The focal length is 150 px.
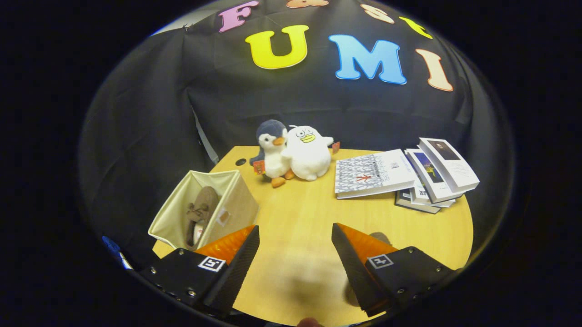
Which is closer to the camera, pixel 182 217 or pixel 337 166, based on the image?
pixel 182 217

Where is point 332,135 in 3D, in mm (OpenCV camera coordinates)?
(193, -201, 739)

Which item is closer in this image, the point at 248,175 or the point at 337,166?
the point at 337,166

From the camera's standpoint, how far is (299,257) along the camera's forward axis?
0.971 feet

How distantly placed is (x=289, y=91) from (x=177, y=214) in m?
0.725

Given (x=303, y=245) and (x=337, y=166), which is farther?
(x=337, y=166)

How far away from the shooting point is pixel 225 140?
895 mm

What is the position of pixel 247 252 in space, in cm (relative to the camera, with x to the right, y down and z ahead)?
(-3.8, 7.6, 9.7)

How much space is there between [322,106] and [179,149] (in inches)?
34.64

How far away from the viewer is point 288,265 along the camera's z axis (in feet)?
0.922

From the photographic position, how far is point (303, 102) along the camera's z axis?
65.4 cm

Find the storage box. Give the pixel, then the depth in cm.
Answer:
(236, 207), 31.3 cm

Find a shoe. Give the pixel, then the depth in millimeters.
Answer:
(202,209), 319 millimeters

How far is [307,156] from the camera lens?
453mm

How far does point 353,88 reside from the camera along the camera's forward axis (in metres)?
0.547

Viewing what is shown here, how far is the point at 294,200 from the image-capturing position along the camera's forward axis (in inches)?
17.71

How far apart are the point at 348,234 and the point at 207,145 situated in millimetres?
1115

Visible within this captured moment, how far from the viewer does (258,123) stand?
774 mm

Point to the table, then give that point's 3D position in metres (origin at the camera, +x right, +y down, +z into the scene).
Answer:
(309,218), at (0.040, 0.155, 0.390)

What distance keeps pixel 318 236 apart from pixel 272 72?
78.3 centimetres
